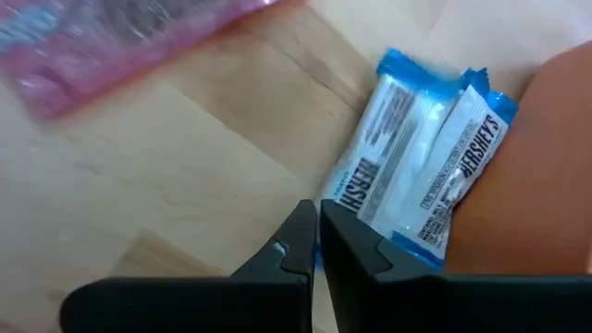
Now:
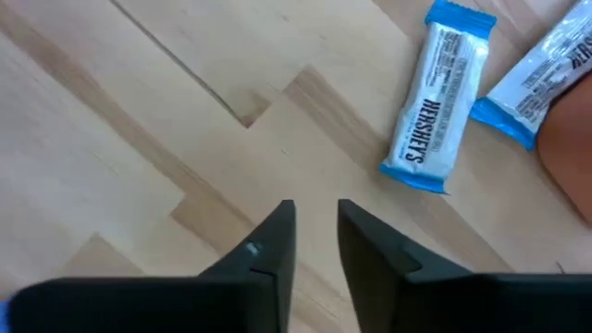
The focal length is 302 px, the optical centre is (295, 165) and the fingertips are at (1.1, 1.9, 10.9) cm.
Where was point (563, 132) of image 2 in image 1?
[466, 246]
